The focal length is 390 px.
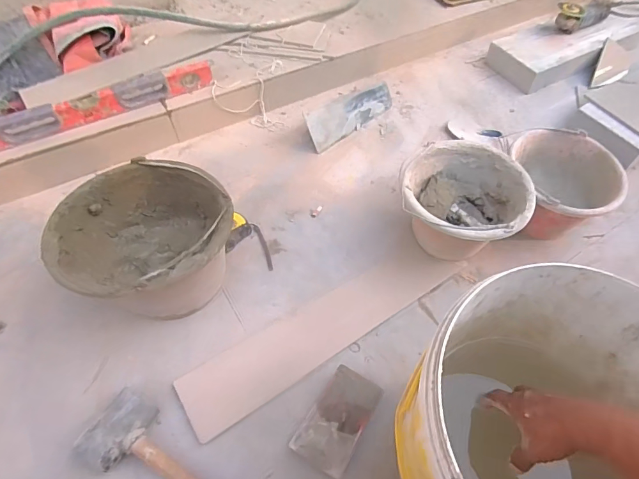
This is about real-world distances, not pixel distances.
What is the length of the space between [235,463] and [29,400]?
362 mm

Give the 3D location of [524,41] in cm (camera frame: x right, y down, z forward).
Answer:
(63.2, -61.1, 115.7)

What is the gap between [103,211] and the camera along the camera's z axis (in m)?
0.753

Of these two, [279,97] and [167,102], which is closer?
[167,102]

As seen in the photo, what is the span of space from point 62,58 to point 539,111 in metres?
1.274

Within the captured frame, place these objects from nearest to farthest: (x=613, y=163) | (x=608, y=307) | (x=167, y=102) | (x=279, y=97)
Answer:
(x=608, y=307), (x=613, y=163), (x=167, y=102), (x=279, y=97)

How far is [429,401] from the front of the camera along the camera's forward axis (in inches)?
13.74

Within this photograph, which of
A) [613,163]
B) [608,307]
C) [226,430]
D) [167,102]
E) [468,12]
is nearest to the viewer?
[608,307]

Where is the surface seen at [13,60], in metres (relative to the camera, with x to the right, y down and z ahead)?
(-0.764, -0.451, 1.081)

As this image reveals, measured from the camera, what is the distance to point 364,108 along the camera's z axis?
1064mm

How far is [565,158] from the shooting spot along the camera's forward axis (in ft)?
2.739

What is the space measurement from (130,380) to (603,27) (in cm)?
163.0

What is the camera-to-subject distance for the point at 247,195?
0.947m

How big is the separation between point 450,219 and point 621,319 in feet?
1.354

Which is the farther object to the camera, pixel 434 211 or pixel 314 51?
pixel 314 51

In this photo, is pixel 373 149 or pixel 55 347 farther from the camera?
pixel 373 149

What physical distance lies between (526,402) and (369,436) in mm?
325

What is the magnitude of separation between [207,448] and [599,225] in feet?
3.026

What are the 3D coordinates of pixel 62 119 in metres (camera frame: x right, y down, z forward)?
(-0.551, -0.261, 0.922)

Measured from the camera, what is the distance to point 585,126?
96.1 centimetres

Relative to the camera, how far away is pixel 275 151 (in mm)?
1021

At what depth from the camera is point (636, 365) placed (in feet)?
1.434

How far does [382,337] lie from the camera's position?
73.3 centimetres
